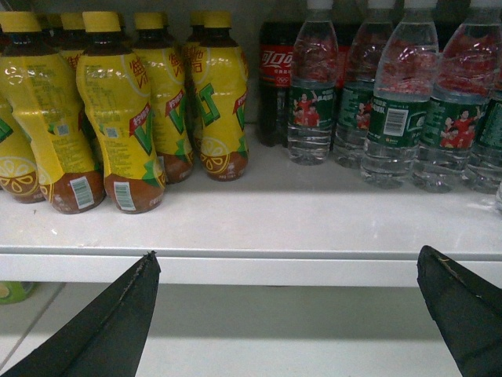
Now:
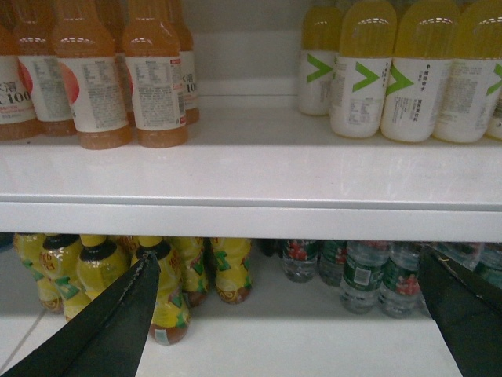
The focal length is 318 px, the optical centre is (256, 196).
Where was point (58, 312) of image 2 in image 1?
out of view
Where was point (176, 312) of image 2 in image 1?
[143, 158]
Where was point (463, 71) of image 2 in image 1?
out of view
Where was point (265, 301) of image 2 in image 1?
[266, 179]
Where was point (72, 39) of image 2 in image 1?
out of view
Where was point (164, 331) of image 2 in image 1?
[126, 184]
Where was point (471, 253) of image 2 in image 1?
out of view
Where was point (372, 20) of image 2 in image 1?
out of view
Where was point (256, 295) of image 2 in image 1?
[253, 175]
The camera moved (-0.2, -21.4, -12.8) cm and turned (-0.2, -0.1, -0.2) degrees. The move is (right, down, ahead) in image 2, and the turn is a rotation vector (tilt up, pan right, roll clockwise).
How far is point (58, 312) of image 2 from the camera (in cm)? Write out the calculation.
Match in image 1: out of view, so can't triangulate
Depth ~ 53.8 cm
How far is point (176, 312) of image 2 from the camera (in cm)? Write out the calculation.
Match in image 1: (143, 158)
Lens distortion: small
Corrected for the turn = (143, 158) rotated by (0.2, 0.1, 0.2) degrees = (144, 157)
Disparity in y = 157 - 312 = -155 px
Pixels from centre = 157 - 196 = -39 px
Depth = (focal length * move down - pixels from centre * move ahead) / disparity = (318 * (-21.4) - (-39) * (-12.8)) / (-155) = (-6805.2 - 499.2) / (-155) = -7304.4 / (-155) = 47.1 cm
